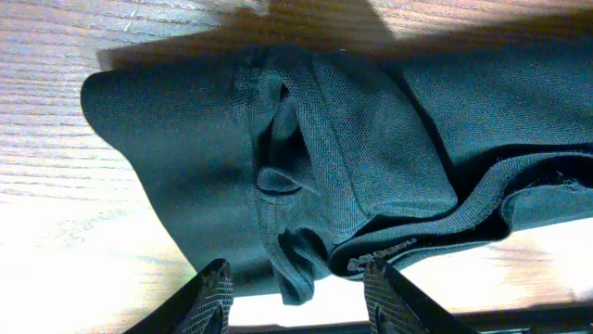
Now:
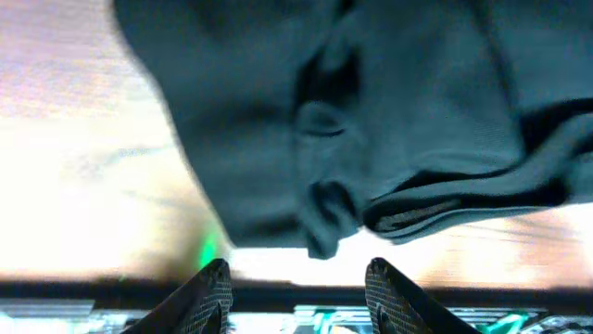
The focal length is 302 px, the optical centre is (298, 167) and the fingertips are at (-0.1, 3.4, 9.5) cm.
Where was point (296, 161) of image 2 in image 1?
[261, 216]
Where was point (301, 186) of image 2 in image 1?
[270, 236]
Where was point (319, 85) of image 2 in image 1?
[272, 154]
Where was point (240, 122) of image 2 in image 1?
[208, 184]
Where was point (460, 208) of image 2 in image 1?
[416, 247]
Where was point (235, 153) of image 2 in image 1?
[206, 211]
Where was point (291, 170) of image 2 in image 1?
[258, 223]
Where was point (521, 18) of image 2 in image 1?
[437, 86]
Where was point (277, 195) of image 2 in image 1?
[248, 246]
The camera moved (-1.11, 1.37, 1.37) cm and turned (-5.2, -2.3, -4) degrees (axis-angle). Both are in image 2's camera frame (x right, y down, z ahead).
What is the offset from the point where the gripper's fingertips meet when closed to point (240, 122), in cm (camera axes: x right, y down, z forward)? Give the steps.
In image 1: (208, 184)
Lens distortion: small
Corrected for the turn = (208, 184) rotated by (5.2, 2.3, 4) degrees = (221, 151)
Disparity in y = 151 − 122 = 29 px
Pixels from centre = 151 − 167 = -16 px
Depth = (focal length × move down − pixels from centre × move ahead) / disparity = (302 × 1.37 − (-16) × 1.37) / 29 = (413.74 − (-21.92)) / 29 = 435.66 / 29 = 15.0 cm
Right of the camera = (x − centre x) × depth / focal length = (240 − 298) × 15.0 / 302 = -2.9 cm
Down from the camera = (y − centre y) × depth / focal length = (122 − 167) × 15.0 / 302 = -2.2 cm
From the fingertips = (right, down, depth) − fingertips = (-2.9, -2.2, 15.0) − (-0.1, 3.4, 9.5) = (-2.8, -5.6, 5.5) cm
If I closed now, would that point be between the fingertips? no
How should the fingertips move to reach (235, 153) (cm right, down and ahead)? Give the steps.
In image 1: (206, 211)
Lens distortion: small
Corrected for the turn = (206, 211) rotated by (5.2, 2.3, 4) degrees = (218, 177)
Disparity in y = 177 − 153 = 24 px
Pixels from centre = 177 − 167 = 10 px
Depth = (focal length × move down − pixels from centre × move ahead) / disparity = (302 × 1.37 − 10 × 1.37) / 24 = (413.74 − 13.7) / 24 = 400.04 / 24 = 16.7 cm
Right of the camera = (x − centre x) × depth / focal length = (235 − 298) × 16.7 / 302 = -3.5 cm
Down from the camera = (y − centre y) × depth / focal length = (153 − 167) × 16.7 / 302 = -0.8 cm
From the fingertips = (right, down, depth) − fingertips = (-3.5, -0.8, 16.7) − (-0.1, 3.4, 9.5) = (-3.4, -4.2, 7.2) cm
If I closed now, would that point be between the fingertips? no
